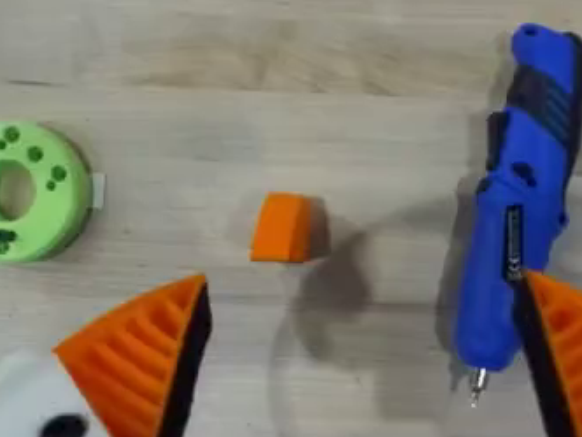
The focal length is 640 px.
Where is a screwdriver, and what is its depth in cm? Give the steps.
Location: (521, 199)
Edge pixels: (491, 371), (553, 31)
Apparent span = sqrt((553 - 491)^2 + (371 - 31)^2) = 346 px
Actual span: about 20.0 cm
Distance = focal length * actual span / apparent span = 640 * 20.0 / 346 = 37.0 cm
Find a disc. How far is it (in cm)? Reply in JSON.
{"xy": [14, 190], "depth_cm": 41.4}
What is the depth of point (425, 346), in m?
0.407
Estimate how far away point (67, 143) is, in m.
0.415
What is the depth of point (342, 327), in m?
0.409
